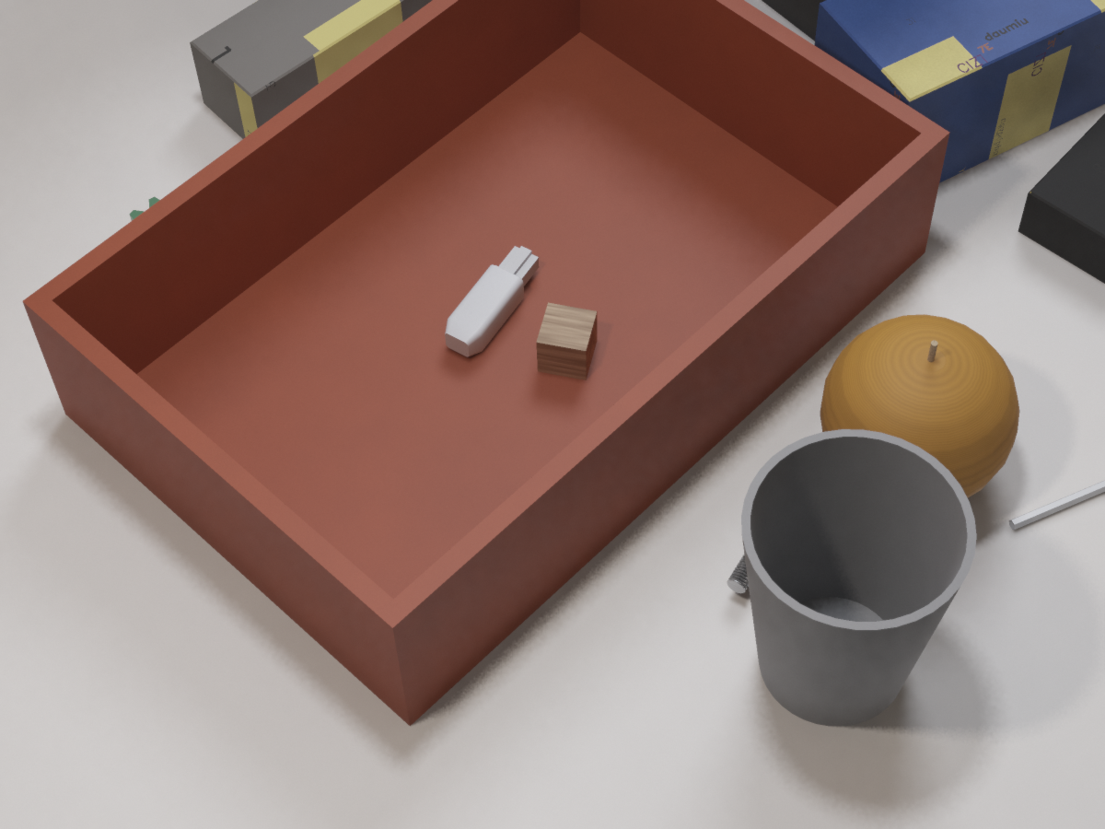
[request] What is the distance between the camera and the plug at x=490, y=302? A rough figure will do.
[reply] 33 inches
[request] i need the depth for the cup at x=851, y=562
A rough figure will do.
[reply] 30 inches
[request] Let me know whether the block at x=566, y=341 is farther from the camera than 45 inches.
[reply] no
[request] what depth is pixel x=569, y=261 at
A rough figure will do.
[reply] 34 inches
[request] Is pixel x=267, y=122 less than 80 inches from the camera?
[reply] yes
